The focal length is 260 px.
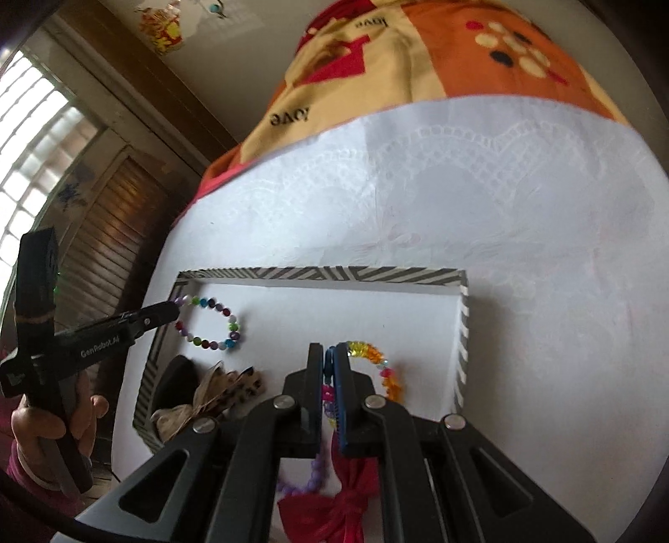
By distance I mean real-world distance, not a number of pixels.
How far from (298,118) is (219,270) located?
20.8 cm

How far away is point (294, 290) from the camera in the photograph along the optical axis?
0.241 m

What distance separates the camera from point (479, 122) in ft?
0.502

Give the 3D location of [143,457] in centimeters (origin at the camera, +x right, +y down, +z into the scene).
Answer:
(-26.2, 25.1, 23.9)

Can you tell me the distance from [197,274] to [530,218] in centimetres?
35.3

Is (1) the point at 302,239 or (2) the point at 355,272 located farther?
(1) the point at 302,239

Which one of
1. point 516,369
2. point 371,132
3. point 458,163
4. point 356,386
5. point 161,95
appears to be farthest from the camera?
point 161,95

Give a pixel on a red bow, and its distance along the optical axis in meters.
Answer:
[347,501], 0.119 meters

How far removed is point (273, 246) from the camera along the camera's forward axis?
10.03 inches

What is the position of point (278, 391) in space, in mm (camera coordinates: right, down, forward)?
(-38, 90, 202)

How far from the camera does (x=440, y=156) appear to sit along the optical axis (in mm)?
173

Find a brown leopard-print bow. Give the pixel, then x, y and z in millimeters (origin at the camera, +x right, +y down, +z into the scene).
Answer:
[218,389], at (-92, 91, 198)

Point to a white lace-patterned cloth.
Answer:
(502, 201)

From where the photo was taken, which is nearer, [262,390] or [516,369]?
[516,369]

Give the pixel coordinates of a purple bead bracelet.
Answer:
[314, 476]

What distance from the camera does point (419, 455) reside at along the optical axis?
52 millimetres

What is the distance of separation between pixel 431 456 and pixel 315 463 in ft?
0.411

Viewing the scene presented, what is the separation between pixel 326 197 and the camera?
0.226 meters

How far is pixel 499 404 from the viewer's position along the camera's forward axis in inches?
4.88

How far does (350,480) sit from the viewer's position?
130mm

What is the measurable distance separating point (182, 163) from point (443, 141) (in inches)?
24.98
